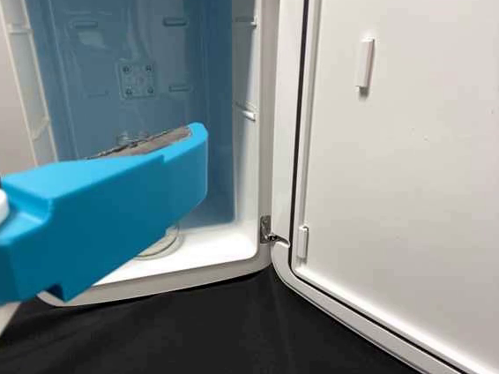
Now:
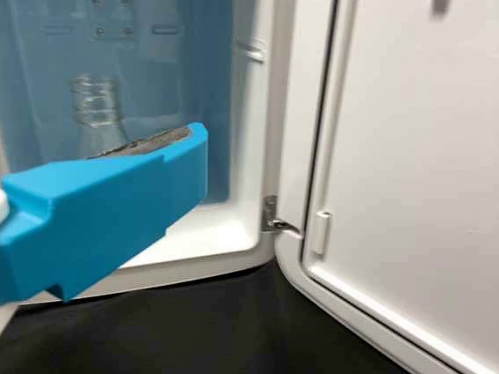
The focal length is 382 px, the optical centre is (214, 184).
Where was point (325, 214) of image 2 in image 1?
[304, 228]
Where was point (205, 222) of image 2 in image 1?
[216, 239]
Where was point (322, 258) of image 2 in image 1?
[305, 261]
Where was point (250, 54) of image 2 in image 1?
[245, 113]
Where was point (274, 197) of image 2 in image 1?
[268, 217]
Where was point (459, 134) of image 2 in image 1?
[382, 172]
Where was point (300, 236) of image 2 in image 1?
[288, 245]
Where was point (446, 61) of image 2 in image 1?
[370, 126]
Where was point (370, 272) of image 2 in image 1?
[338, 269]
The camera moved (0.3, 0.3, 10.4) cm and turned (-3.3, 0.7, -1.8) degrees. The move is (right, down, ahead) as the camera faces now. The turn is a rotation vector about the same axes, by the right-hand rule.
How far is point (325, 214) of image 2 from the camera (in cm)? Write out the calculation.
In image 1: (304, 228)
Lens distortion: small
Corrected for the turn = (304, 228) rotated by (3.3, -0.7, 1.8) degrees = (298, 208)
Parallax in x = 298 - 325 = -27 px
Pixels from centre = 298 - 214 = 84 px
Depth = (focal length * move right - pixels from centre * move ahead) / parallax = (382 * 0.3 - 84 * 10.4) / (-27) = (114.6 - 873.6) / (-27) = -759 / (-27) = 28.1 cm
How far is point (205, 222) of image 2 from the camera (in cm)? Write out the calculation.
In image 1: (216, 239)
Lens distortion: small
Corrected for the turn = (216, 239) rotated by (3.3, -0.7, 1.8) degrees = (210, 217)
Parallax in x = 210 - 205 = 5 px, too small to triangulate
Depth by eye ~ 37.0 cm
